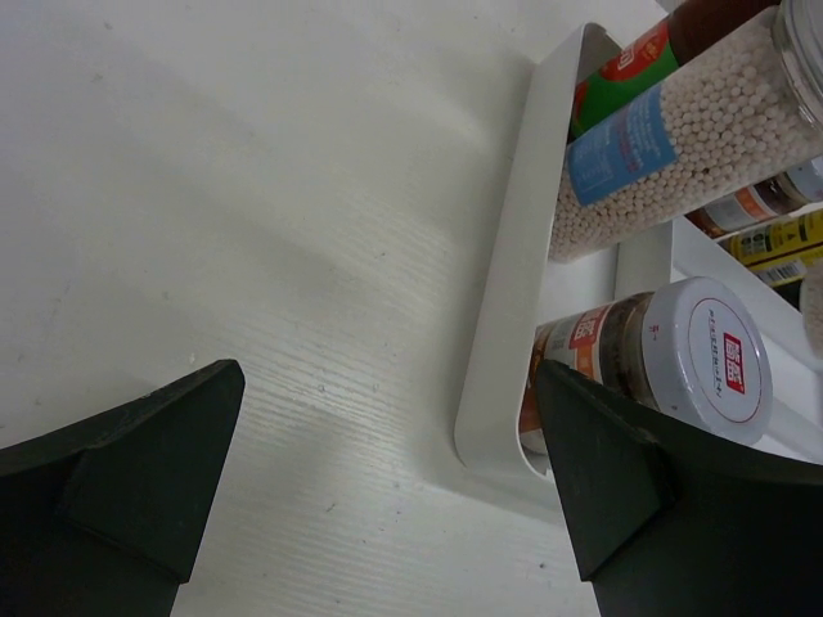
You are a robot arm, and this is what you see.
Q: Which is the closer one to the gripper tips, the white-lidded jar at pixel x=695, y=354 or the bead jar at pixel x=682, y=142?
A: the white-lidded jar
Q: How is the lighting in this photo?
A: Dim, with soft shadows
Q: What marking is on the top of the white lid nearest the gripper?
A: It has a red rectangular logo with white characters, next to dark lettering inside a thin ring.
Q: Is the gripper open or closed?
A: Open
